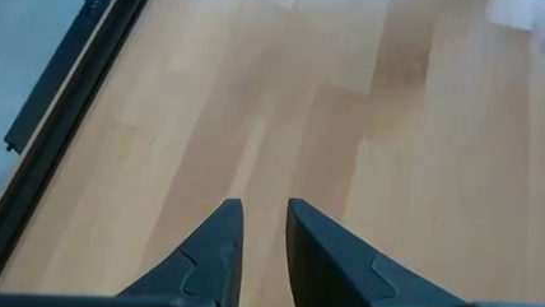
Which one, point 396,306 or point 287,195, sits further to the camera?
point 287,195

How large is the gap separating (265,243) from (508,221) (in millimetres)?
196

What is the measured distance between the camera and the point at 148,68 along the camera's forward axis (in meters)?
0.385

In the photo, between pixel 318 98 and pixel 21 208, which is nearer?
pixel 21 208

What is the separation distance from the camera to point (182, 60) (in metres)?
0.392

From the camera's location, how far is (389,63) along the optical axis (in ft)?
1.346

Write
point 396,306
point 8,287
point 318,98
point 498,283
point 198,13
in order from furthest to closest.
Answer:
point 198,13 → point 318,98 → point 498,283 → point 8,287 → point 396,306

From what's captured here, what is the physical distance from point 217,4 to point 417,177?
25.9 centimetres

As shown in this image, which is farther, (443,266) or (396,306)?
(443,266)

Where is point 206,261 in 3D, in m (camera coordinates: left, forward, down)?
(0.011, 0.069, 0.018)

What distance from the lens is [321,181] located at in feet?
1.157

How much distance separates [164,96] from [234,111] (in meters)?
0.067

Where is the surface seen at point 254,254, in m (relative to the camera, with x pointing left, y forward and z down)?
(0.015, 0.322, 0.078)

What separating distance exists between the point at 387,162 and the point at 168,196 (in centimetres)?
18.8

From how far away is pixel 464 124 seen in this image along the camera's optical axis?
388mm

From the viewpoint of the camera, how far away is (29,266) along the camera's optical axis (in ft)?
0.987

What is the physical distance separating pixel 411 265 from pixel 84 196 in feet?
0.873

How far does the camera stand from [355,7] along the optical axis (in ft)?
1.436

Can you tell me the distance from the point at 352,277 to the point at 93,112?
0.347 m

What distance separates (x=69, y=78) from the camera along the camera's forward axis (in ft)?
1.155

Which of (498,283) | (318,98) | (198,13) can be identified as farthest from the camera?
(198,13)

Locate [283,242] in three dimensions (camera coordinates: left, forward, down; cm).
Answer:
(-0.7, 32.9, 7.0)

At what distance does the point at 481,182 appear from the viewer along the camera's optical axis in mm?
365
